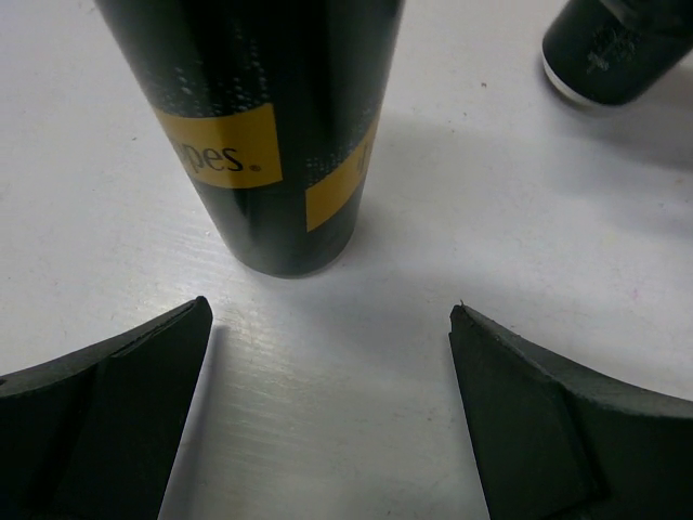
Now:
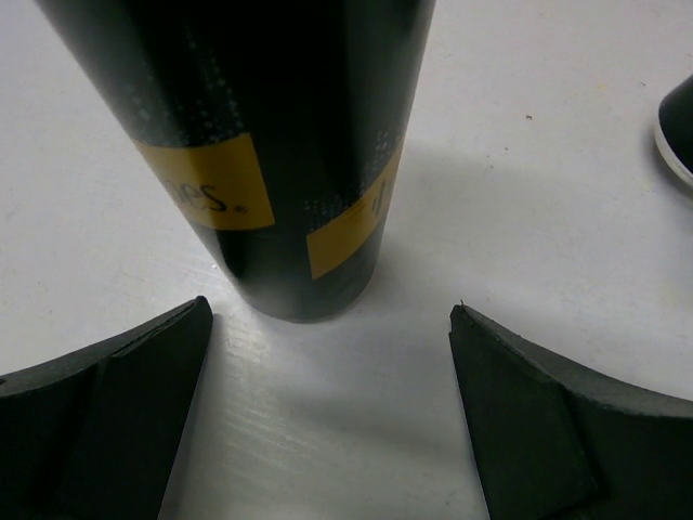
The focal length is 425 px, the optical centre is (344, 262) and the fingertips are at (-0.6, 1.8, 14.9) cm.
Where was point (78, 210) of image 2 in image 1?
[69, 187]
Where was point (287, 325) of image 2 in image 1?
[279, 281]
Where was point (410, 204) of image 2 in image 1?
[383, 167]
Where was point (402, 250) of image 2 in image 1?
[378, 209]
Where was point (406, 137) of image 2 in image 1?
[383, 105]
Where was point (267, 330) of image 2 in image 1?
[261, 288]
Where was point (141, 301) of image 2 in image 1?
[141, 269]
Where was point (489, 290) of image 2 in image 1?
[456, 242]
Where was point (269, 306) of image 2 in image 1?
[263, 263]
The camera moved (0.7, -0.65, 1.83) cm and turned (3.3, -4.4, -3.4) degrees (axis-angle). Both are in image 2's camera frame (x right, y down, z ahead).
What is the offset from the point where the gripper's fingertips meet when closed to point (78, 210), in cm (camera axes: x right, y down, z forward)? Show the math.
Same point in image 1: (69, 187)
Lens distortion: small
With the camera's turn undone = (69, 187) rotated by (-3.3, 4.4, 3.4) degrees = (119, 200)
Shift in x = 119 - 78 = 41 px
Pixels from centre = 119 - 344 = -225 px
Depth = (focal length · move right - pixels from centre · move ahead) / shift = (425 · 0.7 - (-225) · 1.83) / 41 = (297.5 - (-411.75)) / 41 = 709.25 / 41 = 17.3 cm
Right of the camera ≈ -11.0 cm
Down from the camera ≈ -2.1 cm
Offset = (right, down, depth) - fingertips = (-11.0, -2.1, 17.3) - (-0.6, 1.8, 14.9) = (-10.4, -3.9, 2.4) cm
Between the fingers? no
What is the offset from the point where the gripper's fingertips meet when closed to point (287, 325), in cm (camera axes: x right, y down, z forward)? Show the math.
Same point in image 1: (279, 281)
Lens distortion: small
With the camera's turn undone = (279, 281) rotated by (-3.3, 4.4, 3.4) degrees = (310, 302)
Shift in x = 310 - 287 = 23 px
Pixels from centre = 310 - 344 = -34 px
Depth = (focal length · move right - pixels from centre · move ahead) / shift = (425 · 0.7 - (-34) · 1.83) / 23 = (297.5 - (-62.22)) / 23 = 359.72 / 23 = 15.6 cm
Right of the camera = (x - centre x) · depth / focal length = (287 - 344) · 15.6 / 425 = -2.1 cm
Down from the camera = (y - centre y) · depth / focal length = (325 - 262) · 15.6 / 425 = 2.3 cm
Offset = (right, down, depth) - fingertips = (-2.1, 2.3, 15.6) - (-0.6, 1.8, 14.9) = (-1.5, 0.5, 0.7) cm
Between the fingers? yes
